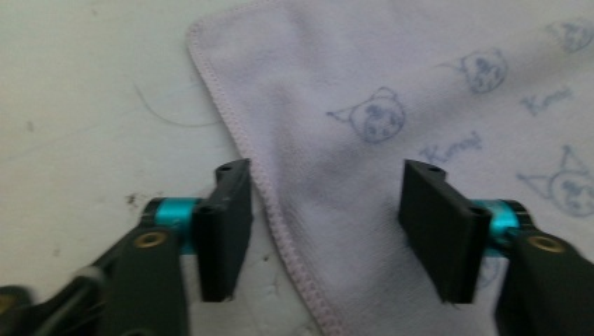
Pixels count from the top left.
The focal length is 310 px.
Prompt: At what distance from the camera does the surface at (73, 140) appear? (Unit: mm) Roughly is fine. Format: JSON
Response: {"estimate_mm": 119}

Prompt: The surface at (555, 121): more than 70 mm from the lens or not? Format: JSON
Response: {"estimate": true}

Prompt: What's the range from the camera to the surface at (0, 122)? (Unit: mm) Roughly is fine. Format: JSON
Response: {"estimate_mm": 122}

